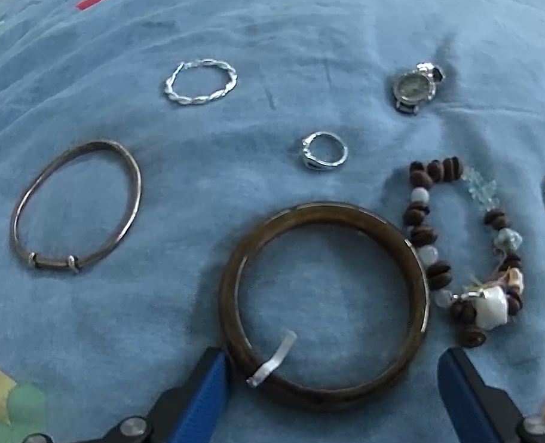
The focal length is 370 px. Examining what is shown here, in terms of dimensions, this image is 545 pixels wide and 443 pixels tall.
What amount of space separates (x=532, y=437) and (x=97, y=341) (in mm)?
135

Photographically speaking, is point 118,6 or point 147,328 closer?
point 147,328

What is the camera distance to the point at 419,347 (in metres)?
0.11

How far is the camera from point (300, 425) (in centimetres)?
10.2

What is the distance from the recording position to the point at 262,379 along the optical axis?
0.11 m

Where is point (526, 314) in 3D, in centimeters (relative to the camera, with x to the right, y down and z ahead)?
(9.9, 3.5, 11.5)

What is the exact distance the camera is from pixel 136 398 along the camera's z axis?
0.347 feet

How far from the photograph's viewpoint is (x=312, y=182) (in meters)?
0.15

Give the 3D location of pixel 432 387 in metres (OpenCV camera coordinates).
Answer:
(0.053, 0.056, 0.106)

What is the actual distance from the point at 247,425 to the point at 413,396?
56mm

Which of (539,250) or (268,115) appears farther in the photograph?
(268,115)

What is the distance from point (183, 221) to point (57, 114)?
0.12 metres

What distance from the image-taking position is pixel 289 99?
0.18 metres

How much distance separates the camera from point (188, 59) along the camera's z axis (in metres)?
0.20

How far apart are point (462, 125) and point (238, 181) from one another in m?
0.12

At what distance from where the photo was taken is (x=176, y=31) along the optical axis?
21.7cm

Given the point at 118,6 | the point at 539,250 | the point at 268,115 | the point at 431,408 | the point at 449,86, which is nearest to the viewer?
the point at 431,408
